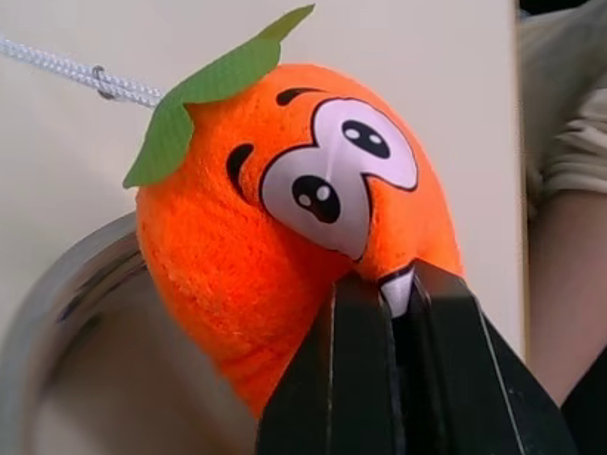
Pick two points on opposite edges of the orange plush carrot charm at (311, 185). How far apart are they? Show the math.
Real size: about 5.2 cm
Endpoints: (160, 292), (403, 121)
Size in pixels = sqrt((403 - 160)^2 + (292 - 121)^2) = 297 px
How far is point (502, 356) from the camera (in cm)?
7.0
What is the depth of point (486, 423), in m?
0.061
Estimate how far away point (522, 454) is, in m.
0.059
